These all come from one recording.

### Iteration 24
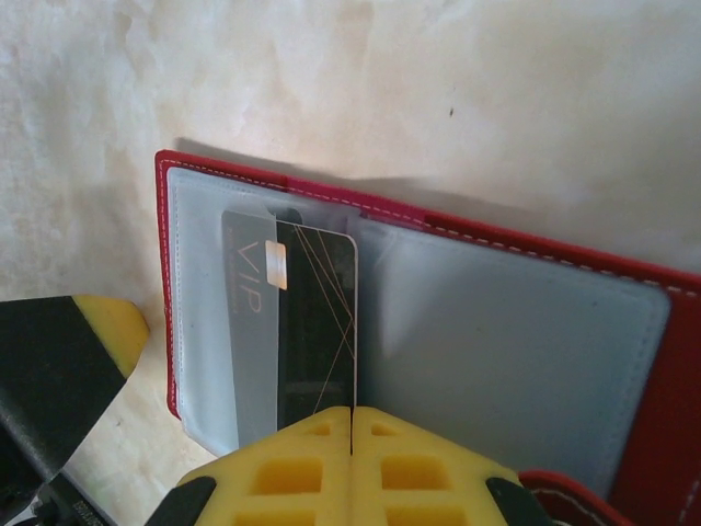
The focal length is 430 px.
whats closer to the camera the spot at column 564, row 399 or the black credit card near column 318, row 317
The spot at column 564, row 399.

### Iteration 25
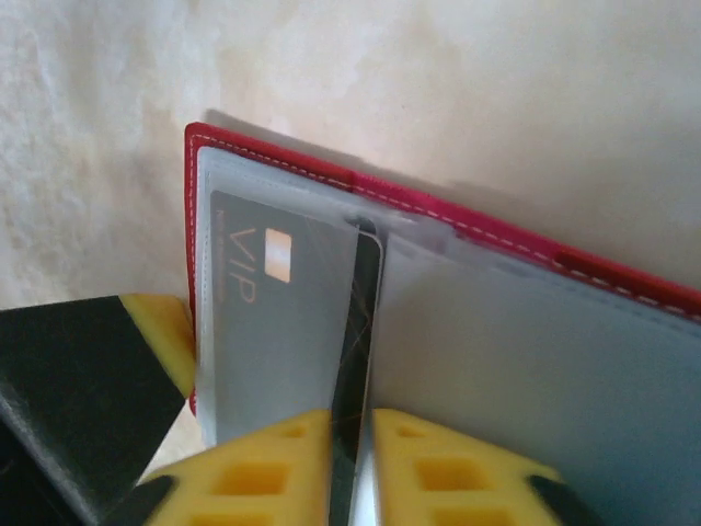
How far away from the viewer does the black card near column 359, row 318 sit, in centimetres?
9.4 cm.
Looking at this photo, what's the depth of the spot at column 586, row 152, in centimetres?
6.3 cm.
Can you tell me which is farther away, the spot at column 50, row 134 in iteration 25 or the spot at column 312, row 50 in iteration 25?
The spot at column 50, row 134 in iteration 25.
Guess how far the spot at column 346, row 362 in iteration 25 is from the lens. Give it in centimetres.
9.9 cm.
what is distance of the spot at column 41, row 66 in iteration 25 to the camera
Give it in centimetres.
20.0 cm.
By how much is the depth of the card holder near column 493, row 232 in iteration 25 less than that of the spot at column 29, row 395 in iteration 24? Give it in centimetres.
5.9 cm.
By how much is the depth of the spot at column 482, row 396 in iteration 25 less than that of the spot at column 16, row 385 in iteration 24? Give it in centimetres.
5.1 cm.
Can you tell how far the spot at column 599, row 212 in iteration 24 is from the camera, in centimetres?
7.2 cm.
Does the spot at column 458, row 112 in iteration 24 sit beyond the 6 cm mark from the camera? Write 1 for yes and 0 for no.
1
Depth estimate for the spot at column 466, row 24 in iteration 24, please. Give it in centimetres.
8.0 cm.
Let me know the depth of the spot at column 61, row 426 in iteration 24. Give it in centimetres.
13.6 cm.
